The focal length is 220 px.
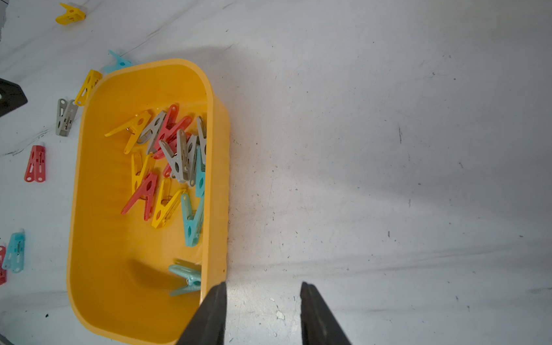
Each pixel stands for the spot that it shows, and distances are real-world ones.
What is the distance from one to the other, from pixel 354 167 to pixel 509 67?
0.487ft

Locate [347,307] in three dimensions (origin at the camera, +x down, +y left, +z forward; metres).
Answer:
(0.117, -0.066, 0.209)

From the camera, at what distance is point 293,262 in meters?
0.225

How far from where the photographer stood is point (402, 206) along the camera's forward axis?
20.7 cm

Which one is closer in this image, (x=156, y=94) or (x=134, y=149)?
(x=156, y=94)

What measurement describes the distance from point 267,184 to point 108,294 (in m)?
0.214

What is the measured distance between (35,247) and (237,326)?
346 mm

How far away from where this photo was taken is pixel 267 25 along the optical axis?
0.856 ft

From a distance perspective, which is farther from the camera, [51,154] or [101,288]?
[51,154]

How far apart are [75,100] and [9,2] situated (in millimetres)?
302

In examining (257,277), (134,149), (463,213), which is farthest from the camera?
(134,149)

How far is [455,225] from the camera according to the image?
0.196 metres

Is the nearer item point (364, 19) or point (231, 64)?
point (364, 19)

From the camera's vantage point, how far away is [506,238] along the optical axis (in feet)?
0.615

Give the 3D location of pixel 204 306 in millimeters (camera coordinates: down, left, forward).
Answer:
(44, 26, 77)

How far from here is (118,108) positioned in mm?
256

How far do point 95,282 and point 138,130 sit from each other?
0.556ft

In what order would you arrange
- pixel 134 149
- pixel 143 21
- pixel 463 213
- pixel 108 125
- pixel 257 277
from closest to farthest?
pixel 463 213
pixel 257 277
pixel 108 125
pixel 134 149
pixel 143 21

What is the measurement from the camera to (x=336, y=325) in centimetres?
7.2

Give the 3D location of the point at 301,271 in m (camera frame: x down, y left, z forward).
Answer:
(0.093, -0.025, 0.222)

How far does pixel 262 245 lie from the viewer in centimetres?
23.5

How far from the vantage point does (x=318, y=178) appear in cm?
22.8

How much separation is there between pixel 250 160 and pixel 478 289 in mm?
228
